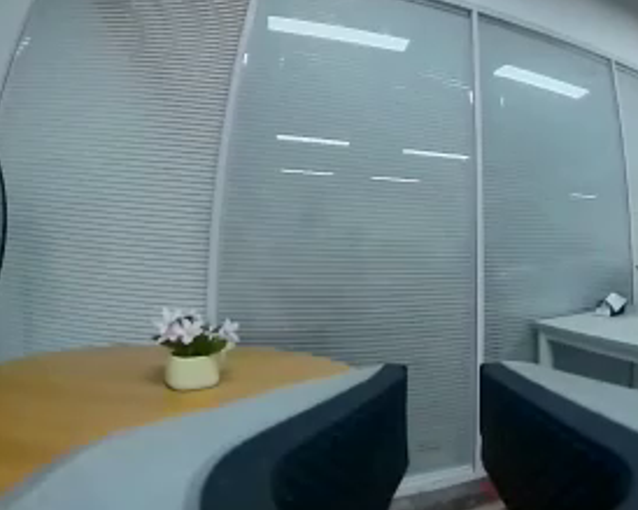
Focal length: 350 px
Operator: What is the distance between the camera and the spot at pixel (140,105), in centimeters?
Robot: 132.6 cm.
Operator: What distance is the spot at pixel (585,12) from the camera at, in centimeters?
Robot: It's 148.5 cm away.
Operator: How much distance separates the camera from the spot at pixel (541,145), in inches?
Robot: Estimated at 57.6 in.
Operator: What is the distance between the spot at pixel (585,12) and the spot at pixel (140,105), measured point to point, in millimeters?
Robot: It comes to 2598 mm.
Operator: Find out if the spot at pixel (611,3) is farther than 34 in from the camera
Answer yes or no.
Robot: yes
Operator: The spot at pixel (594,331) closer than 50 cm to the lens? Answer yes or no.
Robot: no
